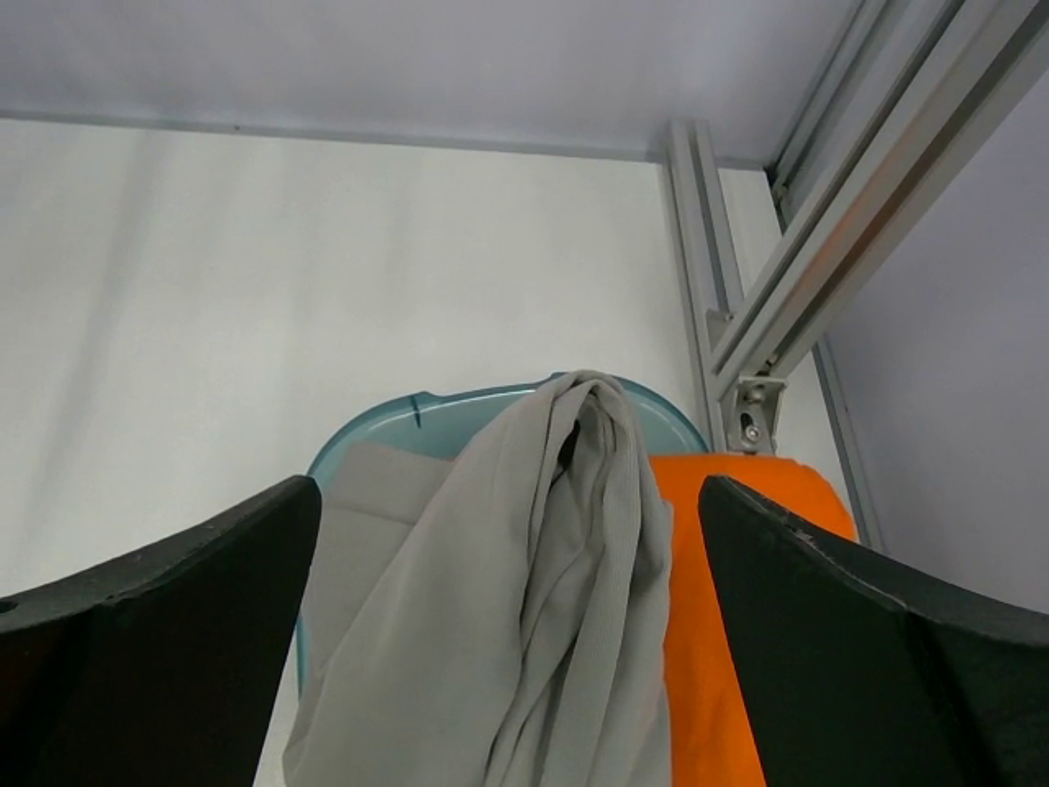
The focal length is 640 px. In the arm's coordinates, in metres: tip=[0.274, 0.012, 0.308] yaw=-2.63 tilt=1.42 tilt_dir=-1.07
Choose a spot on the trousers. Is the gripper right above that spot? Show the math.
Trousers: pixel (541, 574)
Spot straight below the gripper: (491, 601)
Offset right in the picture ≈ 0.020 m
Offset up in the picture ≈ 0.012 m
Picture right, in the arm's axes = (cos(yaw), sin(yaw)) = (cos(-2.63), sin(-2.63)) = (-0.872, -0.490)
Picture up, in the arm's axes = (-sin(yaw), cos(yaw)) = (0.490, -0.872)
Move = offset right · picture right + offset up · picture up = 0.020 · (-0.872, -0.490) + 0.012 · (0.490, -0.872) = (-0.012, -0.020) m
Goal = tip + move = (0.274, 0.012) + (-0.012, -0.020) = (0.262, -0.008) m
Length of the move = √((-0.012)² + (-0.020)²) = 0.023 m
Lined up (within 0.02 m)? 0.023 ≥ 0.02, so no
